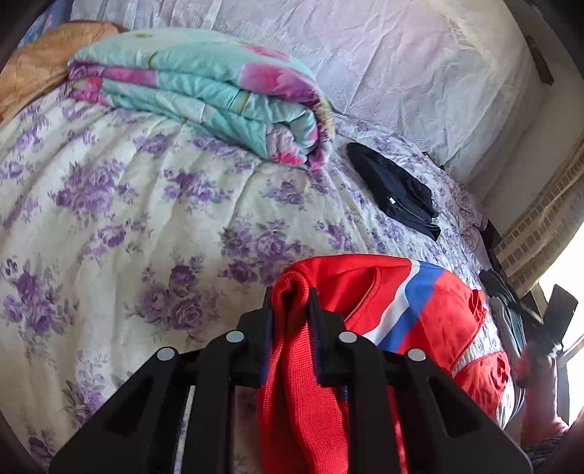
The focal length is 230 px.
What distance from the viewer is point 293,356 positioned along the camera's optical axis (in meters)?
0.107

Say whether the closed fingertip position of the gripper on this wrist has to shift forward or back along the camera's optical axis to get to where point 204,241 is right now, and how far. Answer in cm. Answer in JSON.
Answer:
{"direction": "forward", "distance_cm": 2.3}

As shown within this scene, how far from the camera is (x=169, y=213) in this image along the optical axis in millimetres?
151

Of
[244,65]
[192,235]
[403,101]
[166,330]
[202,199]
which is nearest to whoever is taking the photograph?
[166,330]

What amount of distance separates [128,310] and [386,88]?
2.559 feet

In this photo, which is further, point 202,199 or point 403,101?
point 403,101

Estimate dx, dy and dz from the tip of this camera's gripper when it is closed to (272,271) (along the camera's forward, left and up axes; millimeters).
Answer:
(39, 13, 10)

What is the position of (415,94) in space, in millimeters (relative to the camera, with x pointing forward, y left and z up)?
(530, -406, 469)

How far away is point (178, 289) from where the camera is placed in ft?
0.404

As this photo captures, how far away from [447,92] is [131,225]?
2.911 feet

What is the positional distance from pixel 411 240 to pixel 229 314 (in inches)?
14.79

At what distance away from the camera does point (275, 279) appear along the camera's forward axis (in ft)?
0.546

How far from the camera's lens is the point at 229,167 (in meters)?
0.223

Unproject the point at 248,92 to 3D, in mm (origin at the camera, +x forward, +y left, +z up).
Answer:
(229, 50, 180)

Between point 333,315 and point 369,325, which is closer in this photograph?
point 333,315

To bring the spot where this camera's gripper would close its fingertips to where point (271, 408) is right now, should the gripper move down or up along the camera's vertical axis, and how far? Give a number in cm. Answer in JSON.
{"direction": "down", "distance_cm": 5.6}

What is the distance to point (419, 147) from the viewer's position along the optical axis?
656 mm

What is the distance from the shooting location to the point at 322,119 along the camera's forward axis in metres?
0.254

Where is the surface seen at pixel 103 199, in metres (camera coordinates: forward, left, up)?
(0.120, 0.137, 0.029)

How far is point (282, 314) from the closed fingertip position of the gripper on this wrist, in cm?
1.9

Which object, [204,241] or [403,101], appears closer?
[204,241]

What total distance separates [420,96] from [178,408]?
2.776 feet

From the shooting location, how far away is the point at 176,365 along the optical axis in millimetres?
63

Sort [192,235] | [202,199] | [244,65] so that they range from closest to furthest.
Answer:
[192,235] → [202,199] → [244,65]

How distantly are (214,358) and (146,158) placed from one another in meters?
0.187

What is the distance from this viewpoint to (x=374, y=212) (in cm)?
36.9

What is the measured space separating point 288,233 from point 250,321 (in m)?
0.117
